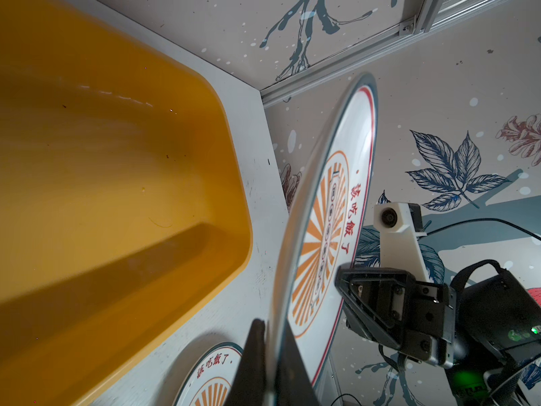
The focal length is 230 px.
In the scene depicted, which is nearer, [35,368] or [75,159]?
[35,368]

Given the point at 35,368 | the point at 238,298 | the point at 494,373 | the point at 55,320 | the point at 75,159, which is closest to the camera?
the point at 35,368

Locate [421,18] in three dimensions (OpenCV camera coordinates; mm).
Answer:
(307, -351, 458)

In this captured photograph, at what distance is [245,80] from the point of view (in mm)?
604

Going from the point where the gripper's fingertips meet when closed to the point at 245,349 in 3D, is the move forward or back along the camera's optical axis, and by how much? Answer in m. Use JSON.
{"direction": "back", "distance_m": 0.019}

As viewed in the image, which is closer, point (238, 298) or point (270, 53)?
point (238, 298)

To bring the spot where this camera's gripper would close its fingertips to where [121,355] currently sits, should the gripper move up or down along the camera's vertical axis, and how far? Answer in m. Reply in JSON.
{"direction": "down", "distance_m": 0.054}

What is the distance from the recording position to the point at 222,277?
0.271 meters

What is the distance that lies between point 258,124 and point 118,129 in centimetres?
39.8

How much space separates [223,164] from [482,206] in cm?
60.6

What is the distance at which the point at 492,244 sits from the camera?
0.543 m

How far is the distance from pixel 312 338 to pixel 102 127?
0.899 feet

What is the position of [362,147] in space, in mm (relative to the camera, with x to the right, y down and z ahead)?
(66, -38, 164)

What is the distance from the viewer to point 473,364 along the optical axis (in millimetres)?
250

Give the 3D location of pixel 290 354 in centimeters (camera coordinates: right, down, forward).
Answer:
(0.6, 4.5, 7.4)

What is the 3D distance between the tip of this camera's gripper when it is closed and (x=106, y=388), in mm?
130

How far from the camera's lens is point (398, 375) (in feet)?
2.307

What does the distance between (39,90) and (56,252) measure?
0.426ft

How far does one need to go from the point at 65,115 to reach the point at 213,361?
31.5cm

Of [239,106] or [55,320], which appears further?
[239,106]

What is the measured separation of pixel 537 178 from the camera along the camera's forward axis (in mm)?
491

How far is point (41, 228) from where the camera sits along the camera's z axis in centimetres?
18.0

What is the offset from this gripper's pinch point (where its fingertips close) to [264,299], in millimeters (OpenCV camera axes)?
(-12, 138, 381)

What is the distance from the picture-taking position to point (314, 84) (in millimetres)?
654

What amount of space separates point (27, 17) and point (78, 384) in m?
0.233

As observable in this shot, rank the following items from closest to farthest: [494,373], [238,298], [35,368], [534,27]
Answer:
[35,368] < [494,373] < [238,298] < [534,27]

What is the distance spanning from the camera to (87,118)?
0.222 metres
